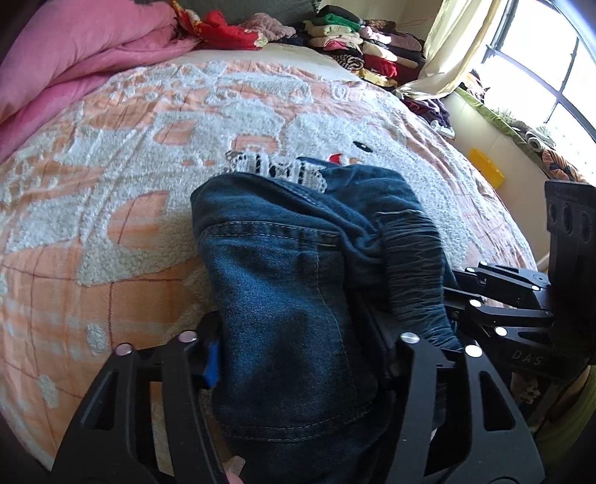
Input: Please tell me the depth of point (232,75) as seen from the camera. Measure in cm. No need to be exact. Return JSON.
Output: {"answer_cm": 39}
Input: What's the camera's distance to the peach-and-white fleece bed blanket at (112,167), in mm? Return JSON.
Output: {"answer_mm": 158}
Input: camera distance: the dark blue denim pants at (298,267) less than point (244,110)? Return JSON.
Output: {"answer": true}
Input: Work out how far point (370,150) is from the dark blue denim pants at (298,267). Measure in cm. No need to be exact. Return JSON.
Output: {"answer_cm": 25}
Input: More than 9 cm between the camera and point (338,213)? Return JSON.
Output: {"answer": true}
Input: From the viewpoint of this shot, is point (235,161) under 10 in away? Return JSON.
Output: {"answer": true}
